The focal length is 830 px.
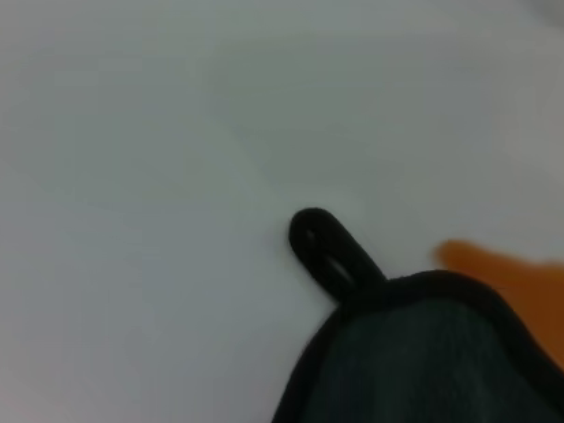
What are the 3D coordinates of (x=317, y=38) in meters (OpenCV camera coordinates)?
(0.013, -0.063, 0.303)

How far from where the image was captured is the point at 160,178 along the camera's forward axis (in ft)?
0.883

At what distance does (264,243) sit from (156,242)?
34 mm

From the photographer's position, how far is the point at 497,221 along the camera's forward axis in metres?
0.266

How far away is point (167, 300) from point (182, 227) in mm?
26

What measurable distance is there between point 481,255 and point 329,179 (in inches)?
2.05

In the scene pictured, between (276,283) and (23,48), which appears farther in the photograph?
(23,48)

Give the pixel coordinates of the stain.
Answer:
[552,311]

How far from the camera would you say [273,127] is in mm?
281

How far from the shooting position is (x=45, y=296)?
24.6 centimetres

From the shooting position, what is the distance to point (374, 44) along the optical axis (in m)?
0.302

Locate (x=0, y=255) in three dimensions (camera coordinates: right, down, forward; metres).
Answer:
(-0.087, 0.014, 0.252)

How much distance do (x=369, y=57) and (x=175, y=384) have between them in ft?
0.449

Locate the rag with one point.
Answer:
(434, 405)

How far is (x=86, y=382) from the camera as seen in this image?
9.18 inches

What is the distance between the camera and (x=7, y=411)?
0.747ft

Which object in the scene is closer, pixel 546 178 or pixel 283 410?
pixel 283 410

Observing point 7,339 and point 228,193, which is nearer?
point 7,339

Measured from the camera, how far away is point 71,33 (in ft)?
0.982
